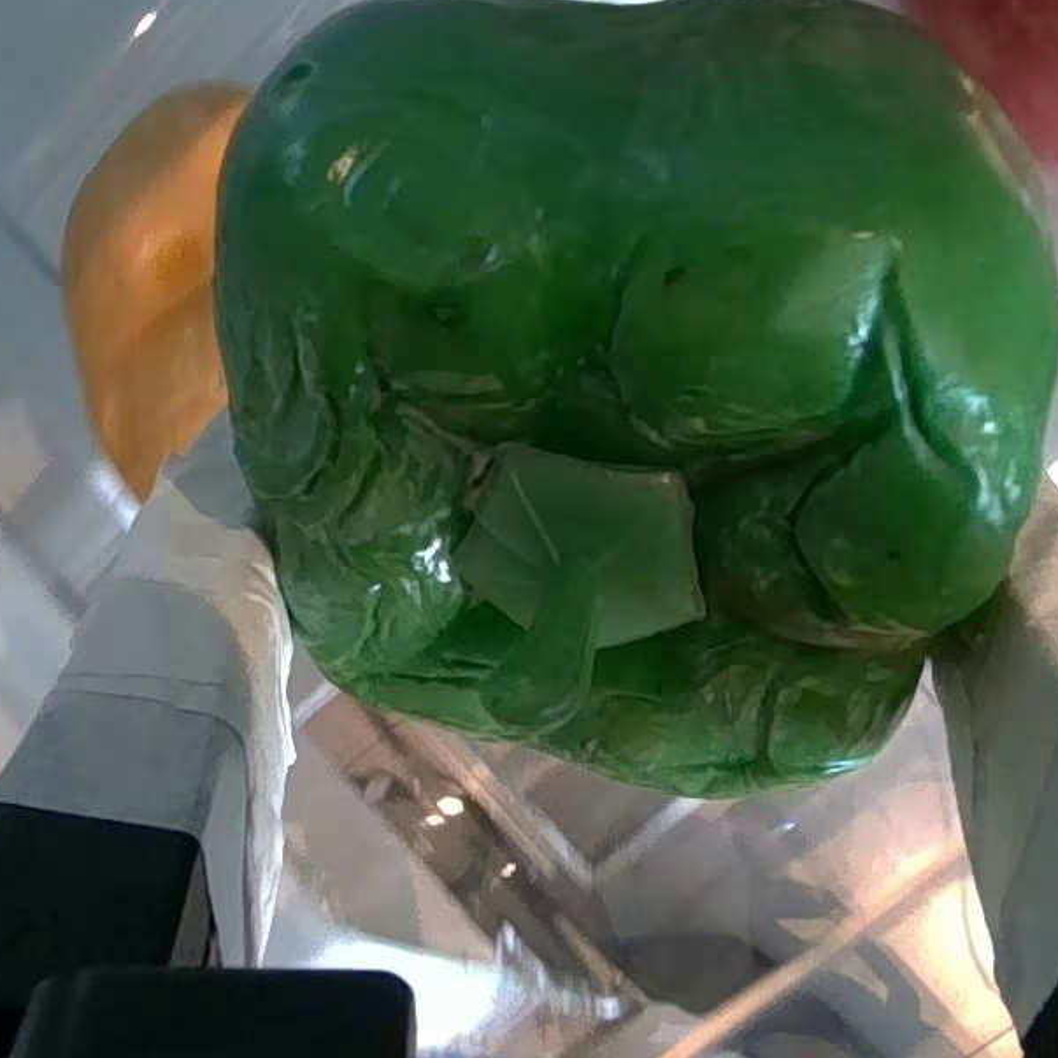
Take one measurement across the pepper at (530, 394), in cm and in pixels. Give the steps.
Physical span ≈ 6.5 cm
Endpoints: (231, 396), (1050, 392)
Span in pixels = √((1050 - 231)² + (396 - 392)²) = 819 px
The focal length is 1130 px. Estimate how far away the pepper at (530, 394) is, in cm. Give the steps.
Distance = focal length × physical span / span in pixels = 1130 × 6.5 / 819 = 9.0 cm
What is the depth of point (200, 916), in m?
0.071
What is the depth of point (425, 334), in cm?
8.6
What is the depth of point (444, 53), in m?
0.087
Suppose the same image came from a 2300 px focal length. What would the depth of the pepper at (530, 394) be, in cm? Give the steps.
Distance = focal length × physical span / span in pixels = 2300 × 6.5 / 819 = 18.3 cm
